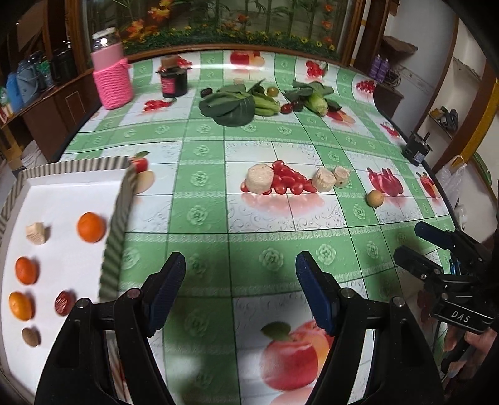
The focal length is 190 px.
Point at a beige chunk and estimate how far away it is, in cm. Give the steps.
Pixel: (259, 178)
Endpoints: (255, 193), (263, 163)
Size in pixels = √((263 - 255)² + (193 - 163)²) = 31 px
Actual size ≈ 3.5 cm
Depth = focal length · actual size / size in pixels = 190 · 3.5 / 31 = 21.5 cm
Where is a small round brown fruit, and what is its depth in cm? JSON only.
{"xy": [375, 198], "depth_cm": 20.4}
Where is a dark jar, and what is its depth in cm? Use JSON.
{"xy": [174, 76], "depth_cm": 29.9}
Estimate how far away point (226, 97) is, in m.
0.292
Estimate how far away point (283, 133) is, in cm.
28.3
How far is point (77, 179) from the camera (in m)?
0.180
